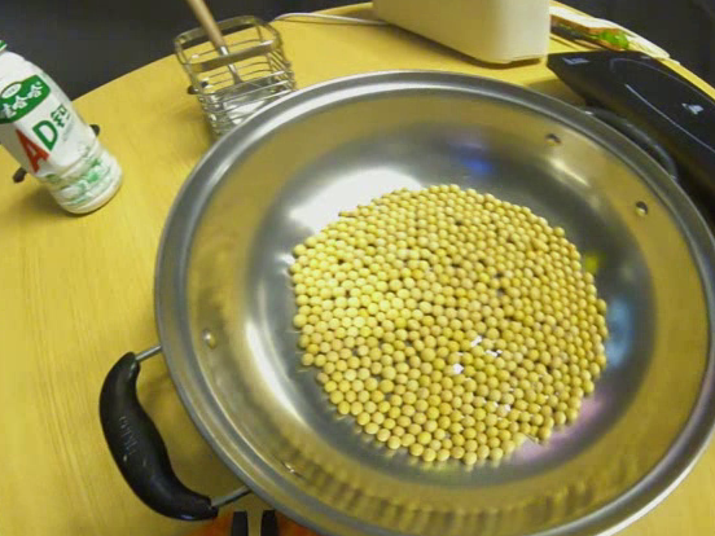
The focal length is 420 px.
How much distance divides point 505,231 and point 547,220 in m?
0.04

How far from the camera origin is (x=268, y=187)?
0.22m

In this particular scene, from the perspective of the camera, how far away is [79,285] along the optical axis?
254 mm

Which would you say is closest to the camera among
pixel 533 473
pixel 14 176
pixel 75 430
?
pixel 533 473

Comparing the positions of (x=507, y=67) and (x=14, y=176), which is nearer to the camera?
(x=14, y=176)

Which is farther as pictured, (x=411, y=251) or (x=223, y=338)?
(x=411, y=251)

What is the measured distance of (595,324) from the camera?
8.31 inches

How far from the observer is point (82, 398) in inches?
7.91

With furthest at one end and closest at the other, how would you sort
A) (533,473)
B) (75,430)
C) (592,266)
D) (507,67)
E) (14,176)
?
(507,67) → (14,176) → (592,266) → (75,430) → (533,473)

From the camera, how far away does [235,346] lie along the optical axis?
0.591ft

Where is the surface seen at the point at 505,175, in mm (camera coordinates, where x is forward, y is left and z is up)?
(262, -102, 72)

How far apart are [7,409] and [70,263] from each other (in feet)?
0.46

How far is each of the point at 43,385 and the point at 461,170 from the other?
323 mm

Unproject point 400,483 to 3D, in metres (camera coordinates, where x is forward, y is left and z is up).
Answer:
(0.155, -0.024, -0.102)

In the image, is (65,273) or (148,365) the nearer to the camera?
(148,365)

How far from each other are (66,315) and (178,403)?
123mm

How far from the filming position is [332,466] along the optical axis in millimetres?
154

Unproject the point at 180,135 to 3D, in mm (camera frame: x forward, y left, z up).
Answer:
(360, 161, 153)

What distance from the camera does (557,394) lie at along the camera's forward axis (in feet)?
0.62

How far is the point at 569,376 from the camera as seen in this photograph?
0.19 m

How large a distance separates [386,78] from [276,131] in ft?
0.26

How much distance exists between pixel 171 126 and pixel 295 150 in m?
0.22

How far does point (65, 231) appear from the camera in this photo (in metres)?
0.29
